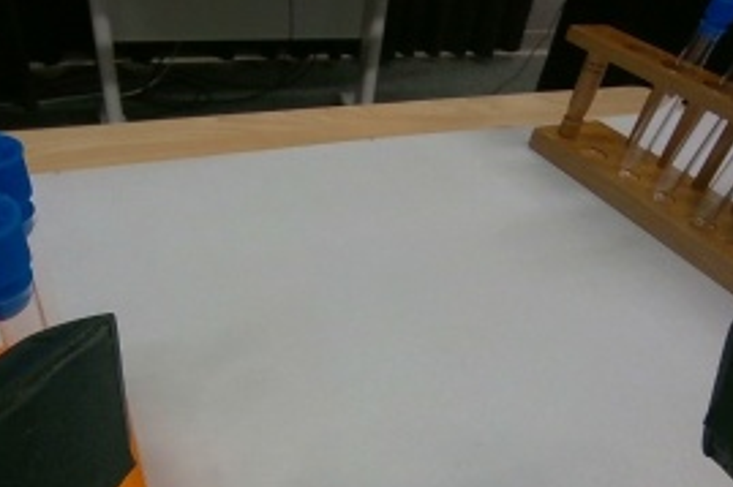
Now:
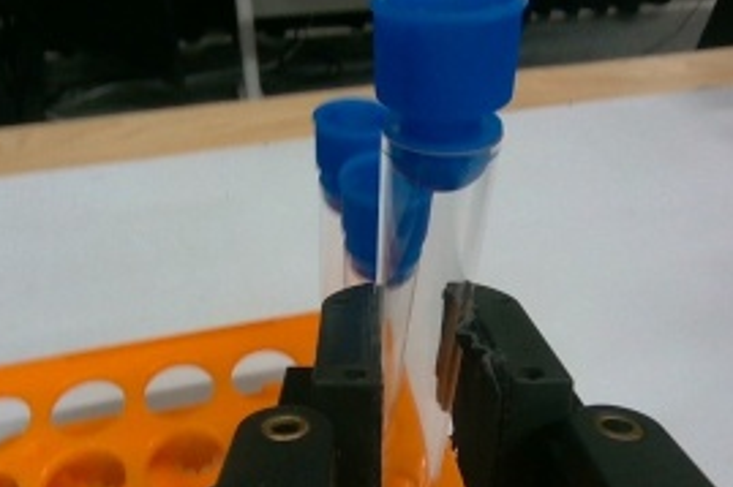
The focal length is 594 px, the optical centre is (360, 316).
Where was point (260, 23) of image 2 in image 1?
[122, 48]
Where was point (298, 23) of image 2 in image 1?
[163, 50]
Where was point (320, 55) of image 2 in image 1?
[188, 83]
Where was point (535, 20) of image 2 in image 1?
[400, 57]
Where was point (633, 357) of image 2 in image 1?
[387, 374]
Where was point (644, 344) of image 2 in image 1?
[399, 361]
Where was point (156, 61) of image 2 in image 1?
[4, 82]
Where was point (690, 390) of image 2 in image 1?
[434, 402]
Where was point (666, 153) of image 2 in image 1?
[450, 186]
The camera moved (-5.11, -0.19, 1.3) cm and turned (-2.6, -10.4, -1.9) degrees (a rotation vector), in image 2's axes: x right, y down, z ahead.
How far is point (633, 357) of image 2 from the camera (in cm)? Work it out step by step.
Match in image 1: (387, 374)
Lens distortion: small
Corrected for the turn = (387, 374) rotated by (2.6, 10.4, 1.9) degrees = (495, 351)
Disparity in x = 495 - 633 = -138 px
Pixels from centre = 495 - 360 = 135 px
Depth = (focal length * move right - pixels from centre * move ahead) / disparity = (594 * (-5.11) - 135 * 1.3) / (-138) = (-3035.34 - 175.5) / (-138) = -3210.84 / (-138) = 23.3 cm
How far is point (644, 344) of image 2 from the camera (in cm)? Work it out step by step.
Match in image 1: (399, 361)
Lens distortion: small
Corrected for the turn = (399, 361) rotated by (2.6, 10.4, 1.9) degrees = (508, 338)
Disparity in x = 508 - 644 = -136 px
Pixels from centre = 508 - 360 = 148 px
Depth = (focal length * move right - pixels from centre * move ahead) / disparity = (594 * (-5.11) - 148 * 1.3) / (-136) = (-3035.34 - 192.4) / (-136) = -3227.74 / (-136) = 23.7 cm
